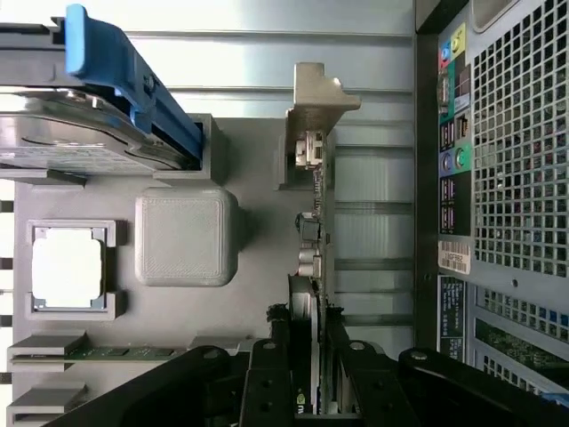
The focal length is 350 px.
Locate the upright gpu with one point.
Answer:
(315,222)

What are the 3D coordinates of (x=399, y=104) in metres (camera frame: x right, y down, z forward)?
(0.081, -0.079, 0.243)

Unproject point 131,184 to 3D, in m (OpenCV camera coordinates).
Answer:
(-0.103, -0.022, 0.235)

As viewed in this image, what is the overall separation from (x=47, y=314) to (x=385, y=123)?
10.14 inches

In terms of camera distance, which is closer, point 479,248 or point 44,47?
point 44,47

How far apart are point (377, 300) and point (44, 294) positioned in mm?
219

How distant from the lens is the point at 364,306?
9.59 inches

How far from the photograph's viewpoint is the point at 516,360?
180 millimetres

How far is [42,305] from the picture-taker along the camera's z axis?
22.3 centimetres

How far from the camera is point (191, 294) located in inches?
9.29

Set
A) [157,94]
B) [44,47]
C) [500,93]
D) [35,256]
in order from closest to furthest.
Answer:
[44,47]
[157,94]
[500,93]
[35,256]

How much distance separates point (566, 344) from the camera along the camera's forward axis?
134 millimetres

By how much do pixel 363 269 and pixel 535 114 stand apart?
0.136m

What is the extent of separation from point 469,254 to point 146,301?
0.203m

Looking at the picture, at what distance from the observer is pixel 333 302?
0.243m

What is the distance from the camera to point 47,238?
0.721ft

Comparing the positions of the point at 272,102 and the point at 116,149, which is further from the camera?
the point at 272,102

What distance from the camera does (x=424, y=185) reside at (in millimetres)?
229
